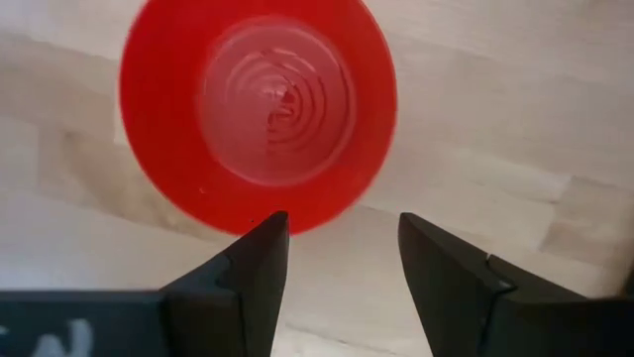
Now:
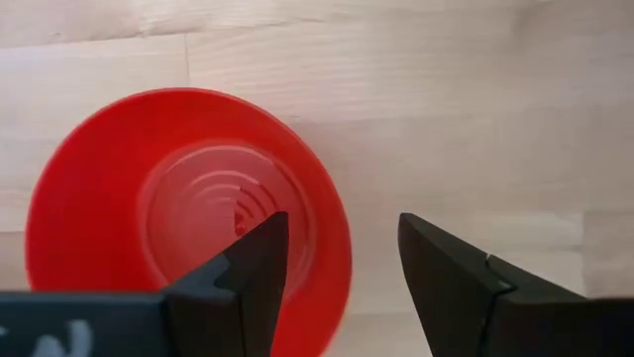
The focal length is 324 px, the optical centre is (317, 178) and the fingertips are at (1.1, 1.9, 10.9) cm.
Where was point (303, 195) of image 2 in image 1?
[351, 96]
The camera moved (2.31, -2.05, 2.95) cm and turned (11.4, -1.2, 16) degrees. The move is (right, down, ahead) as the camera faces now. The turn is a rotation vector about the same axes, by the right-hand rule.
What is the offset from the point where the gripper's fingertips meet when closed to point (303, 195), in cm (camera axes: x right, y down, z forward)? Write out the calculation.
Same point in image 1: (351, 96)
Lens distortion: small
Without the rotation = (351, 96) rotated by (-11.4, 1.2, -16) degrees = (342, 154)
Shift in y = 154 - 195 = -41 px
Pixels from centre = 154 - 178 = -24 px
Depth = (focal length * move down - pixels from centre * move ahead) / shift = (324 * (-2.05) - (-24) * 2.95) / (-41) = (-664.2 - (-70.8)) / (-41) = -593.4 / (-41) = 14.5 cm
Right of the camera = (x - centre x) * depth / focal length = (303 - 317) * 14.5 / 324 = -0.6 cm
Down from the camera = (y - centre y) * depth / focal length = (195 - 178) * 14.5 / 324 = 0.8 cm
From the fingertips = (right, down, depth) - fingertips = (-0.6, 0.8, 14.5) - (1.1, 1.9, 10.9) = (-1.7, -1.1, 3.6) cm
Between the fingers? no
